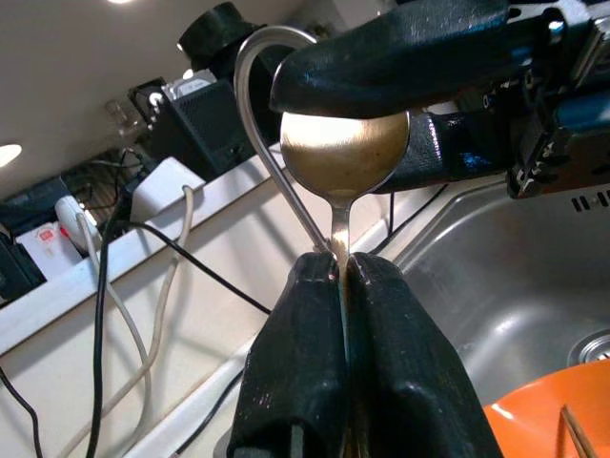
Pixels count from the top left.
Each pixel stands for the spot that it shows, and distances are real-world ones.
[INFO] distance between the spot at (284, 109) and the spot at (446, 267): 488 mm.
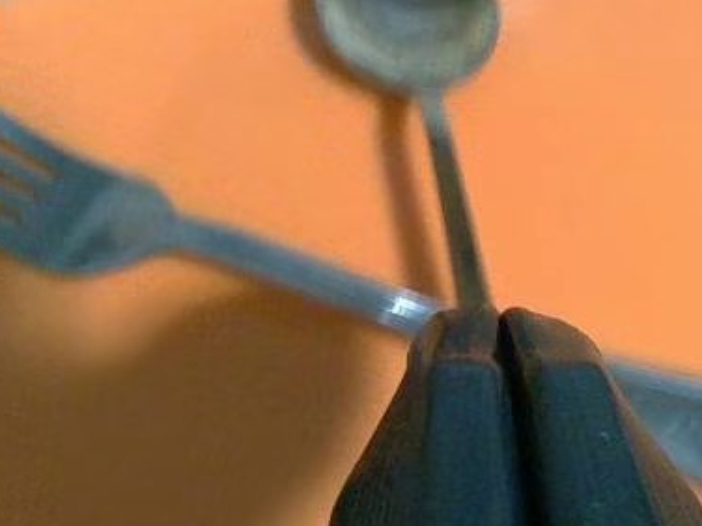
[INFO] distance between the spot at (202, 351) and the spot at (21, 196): 45 mm.
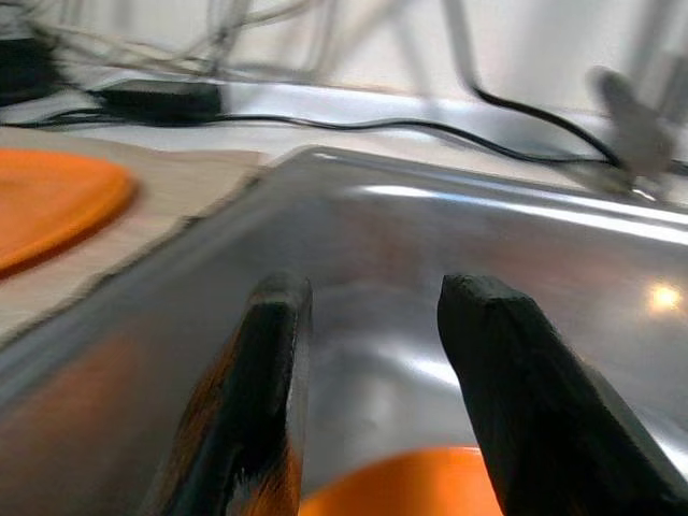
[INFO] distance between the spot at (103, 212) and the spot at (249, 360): 240 mm.
